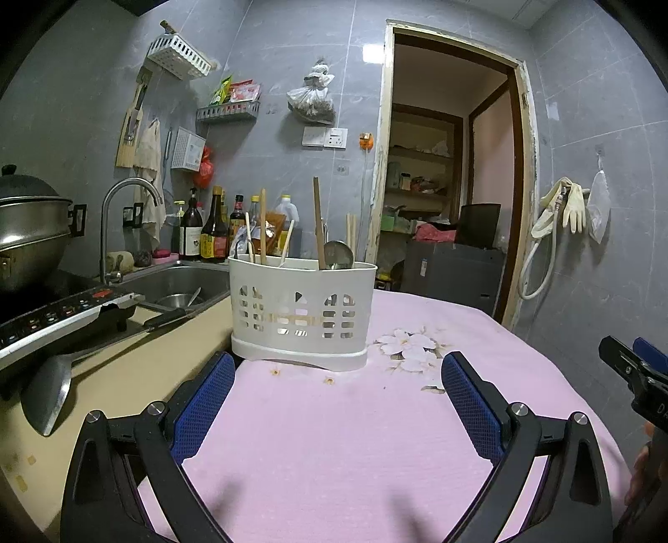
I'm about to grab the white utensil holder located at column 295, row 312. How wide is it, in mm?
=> 175
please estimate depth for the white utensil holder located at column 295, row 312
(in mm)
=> 294
